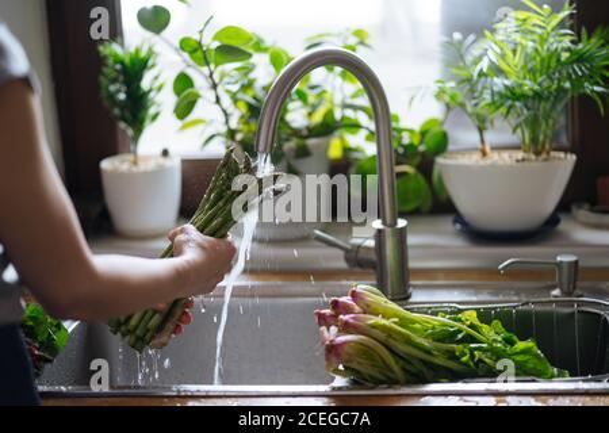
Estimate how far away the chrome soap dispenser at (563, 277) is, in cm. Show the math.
Edges: (497, 269), (579, 269)
Physical size ≈ 12.1 cm
Apparent size = 579 − 497 = 82 px
Focal length ≈ 980 px
Distance = focal length × physical size / apparent size = 980 × 12.1 / 82 = 144.6 cm
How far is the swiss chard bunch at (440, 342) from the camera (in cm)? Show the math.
Edges: (329, 371), (566, 371)
Physical size ≈ 28.4 cm
Apparent size = 566 − 329 = 237 px
Distance = focal length × physical size / apparent size = 980 × 28.4 / 237 = 117.4 cm
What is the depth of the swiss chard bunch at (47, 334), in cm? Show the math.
Edges: (26, 301), (46, 365)
Physical size ≈ 8.3 cm
Apparent size = √((46 − 26)² + (365 − 301)²) = 67 px
Distance = focal length × physical size / apparent size = 980 × 8.3 / 67 = 121.4 cm
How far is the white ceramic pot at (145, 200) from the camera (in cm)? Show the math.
Edges: (141, 155), (141, 238)
Physical size ≈ 14.4 cm
Apparent size = 238 − 155 = 83 px
Distance = focal length × physical size / apparent size = 980 × 14.4 / 83 = 170.0 cm
